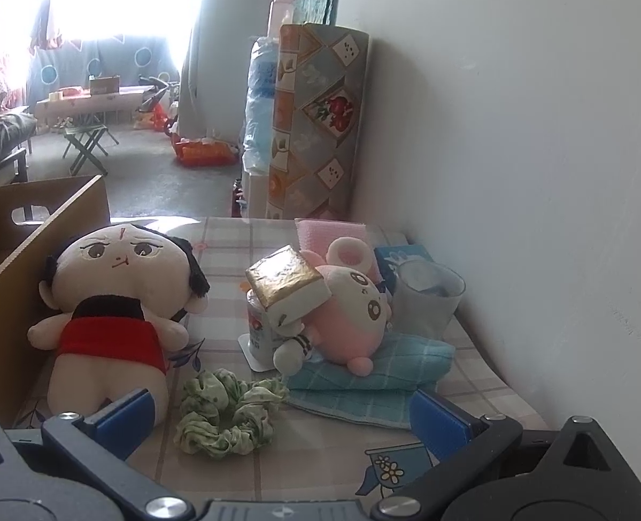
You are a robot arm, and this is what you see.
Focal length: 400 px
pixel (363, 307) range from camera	34.3 centimetres
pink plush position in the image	(345, 322)
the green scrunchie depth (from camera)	28.1 centimetres
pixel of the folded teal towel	(372, 370)
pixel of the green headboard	not found
